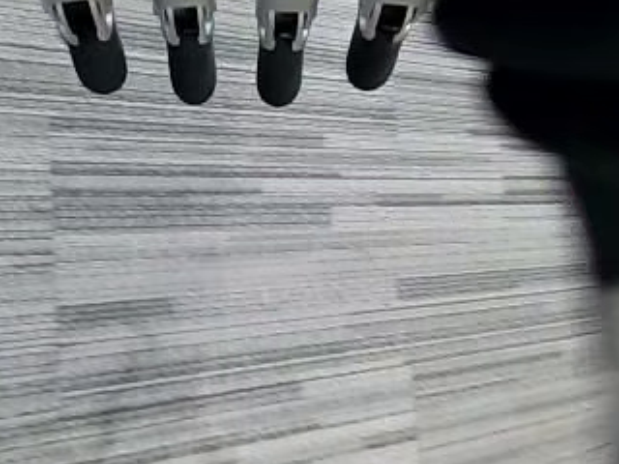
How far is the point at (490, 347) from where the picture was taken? 86.6cm
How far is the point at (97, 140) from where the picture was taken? 62.1cm
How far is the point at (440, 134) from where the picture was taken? 84.4cm
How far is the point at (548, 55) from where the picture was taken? 6.4cm
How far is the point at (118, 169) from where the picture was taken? 62.9cm
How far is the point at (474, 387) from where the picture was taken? 84.7cm
